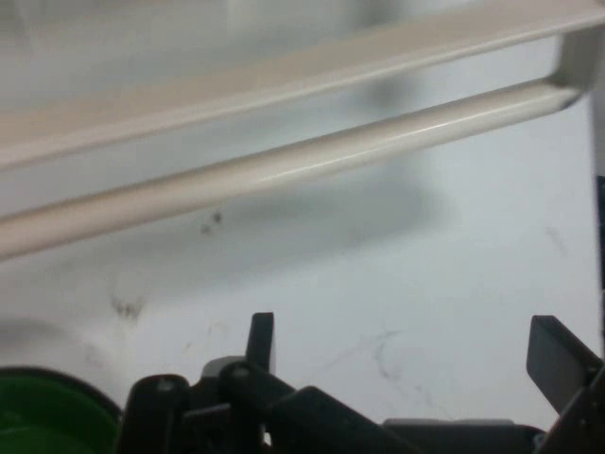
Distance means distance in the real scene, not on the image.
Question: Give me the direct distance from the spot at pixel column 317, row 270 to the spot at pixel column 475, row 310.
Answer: 11.1 centimetres.

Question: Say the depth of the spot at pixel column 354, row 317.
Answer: 38.0 centimetres.

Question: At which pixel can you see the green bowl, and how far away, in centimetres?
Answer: column 37, row 416, 32.3 centimetres

